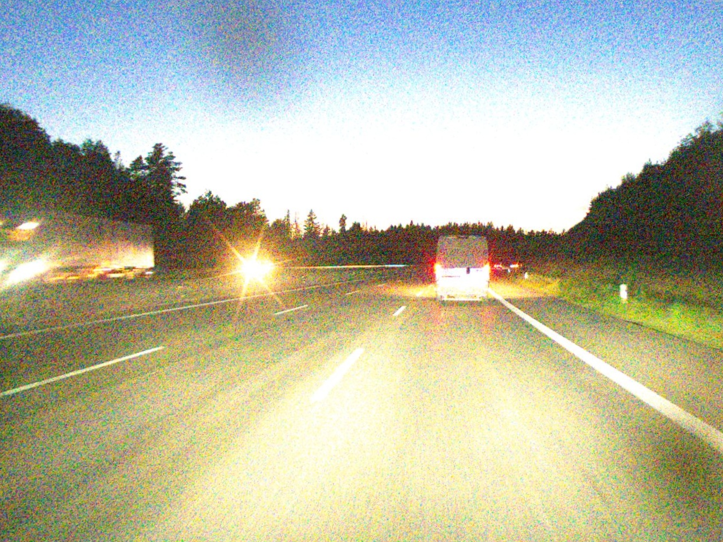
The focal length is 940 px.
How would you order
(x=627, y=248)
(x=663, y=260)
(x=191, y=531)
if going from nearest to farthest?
(x=191, y=531)
(x=663, y=260)
(x=627, y=248)

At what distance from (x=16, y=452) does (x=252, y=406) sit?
2870mm

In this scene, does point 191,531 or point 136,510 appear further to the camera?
point 136,510

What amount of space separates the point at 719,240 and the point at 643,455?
33.6m

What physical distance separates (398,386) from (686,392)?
3.58m

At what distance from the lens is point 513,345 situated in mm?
17803

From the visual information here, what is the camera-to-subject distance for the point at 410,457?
296 inches

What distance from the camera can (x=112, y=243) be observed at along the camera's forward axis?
61.1 m

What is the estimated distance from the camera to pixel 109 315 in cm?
2695

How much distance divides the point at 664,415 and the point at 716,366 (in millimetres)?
5291

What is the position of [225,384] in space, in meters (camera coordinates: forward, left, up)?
(12.02, 1.69, -1.35)

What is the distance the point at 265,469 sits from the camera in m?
7.12

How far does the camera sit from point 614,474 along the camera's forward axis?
6930mm

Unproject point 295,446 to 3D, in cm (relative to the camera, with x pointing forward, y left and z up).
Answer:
(799, 55, -140)

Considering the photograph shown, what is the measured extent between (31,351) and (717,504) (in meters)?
12.9

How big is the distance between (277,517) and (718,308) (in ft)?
67.1

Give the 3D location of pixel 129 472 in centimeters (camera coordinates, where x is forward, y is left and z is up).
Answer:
(716, 171, -142)

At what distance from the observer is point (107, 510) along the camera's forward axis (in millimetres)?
6016

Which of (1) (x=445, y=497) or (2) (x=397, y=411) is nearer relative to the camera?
(1) (x=445, y=497)

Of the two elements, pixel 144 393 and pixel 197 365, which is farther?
pixel 197 365

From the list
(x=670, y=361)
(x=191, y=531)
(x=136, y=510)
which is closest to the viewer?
(x=191, y=531)

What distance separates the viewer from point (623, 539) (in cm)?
530

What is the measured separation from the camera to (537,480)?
6712mm
